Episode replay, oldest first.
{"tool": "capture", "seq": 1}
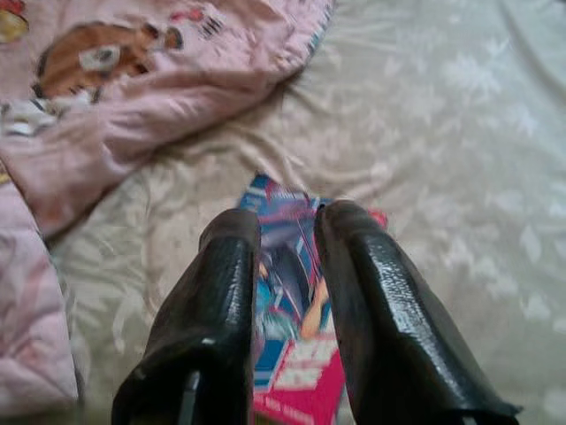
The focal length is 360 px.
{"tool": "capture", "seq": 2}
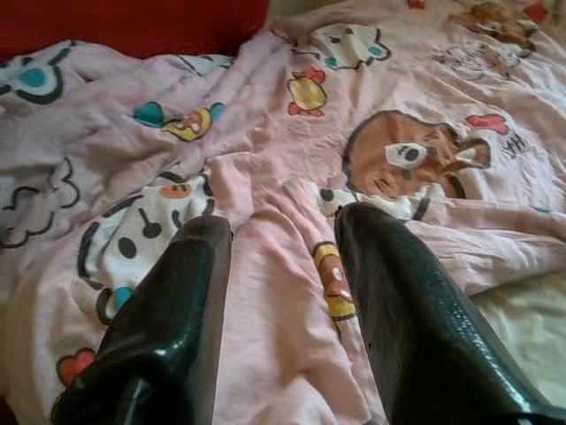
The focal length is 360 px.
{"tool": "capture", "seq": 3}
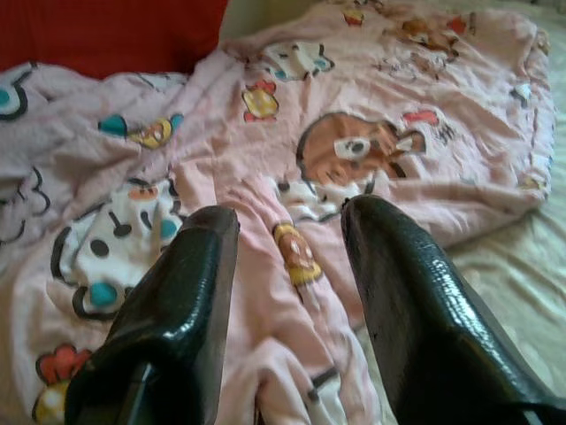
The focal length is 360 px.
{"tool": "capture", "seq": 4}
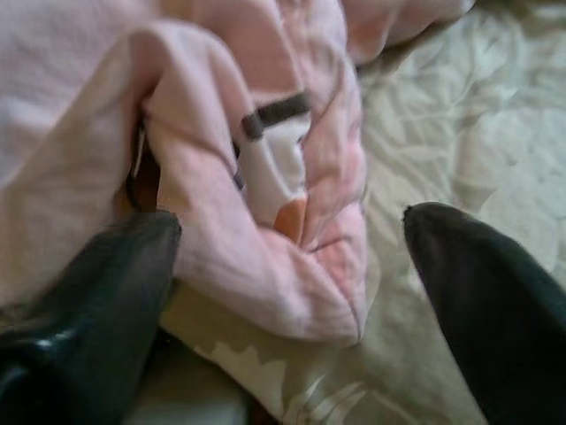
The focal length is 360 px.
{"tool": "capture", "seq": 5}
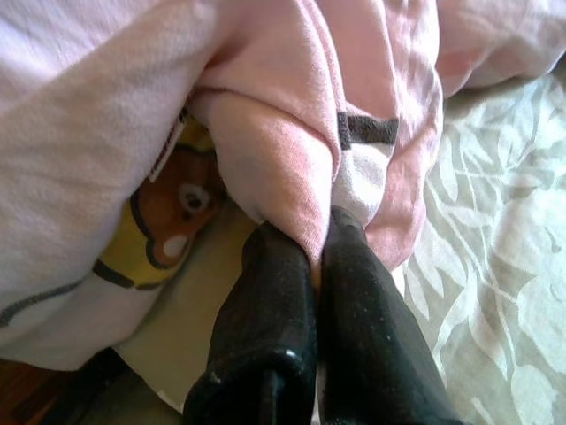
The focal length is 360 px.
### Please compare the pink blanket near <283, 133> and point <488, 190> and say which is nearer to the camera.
The pink blanket near <283, 133>

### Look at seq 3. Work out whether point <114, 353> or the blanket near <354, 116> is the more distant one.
The blanket near <354, 116>

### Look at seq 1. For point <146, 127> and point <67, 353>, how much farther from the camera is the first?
About 10.8 centimetres

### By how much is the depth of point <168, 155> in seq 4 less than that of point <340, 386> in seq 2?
14.8 centimetres

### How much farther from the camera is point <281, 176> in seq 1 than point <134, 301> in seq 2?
34.3 centimetres

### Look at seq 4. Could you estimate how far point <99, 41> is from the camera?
About 14.5 centimetres

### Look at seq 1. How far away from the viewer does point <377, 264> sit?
About 6.5 centimetres

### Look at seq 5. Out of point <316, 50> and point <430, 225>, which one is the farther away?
Point <430, 225>

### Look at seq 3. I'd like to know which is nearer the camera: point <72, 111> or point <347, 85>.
Point <72, 111>

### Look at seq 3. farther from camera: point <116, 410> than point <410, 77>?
No

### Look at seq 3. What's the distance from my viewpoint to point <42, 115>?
About 43.6 centimetres

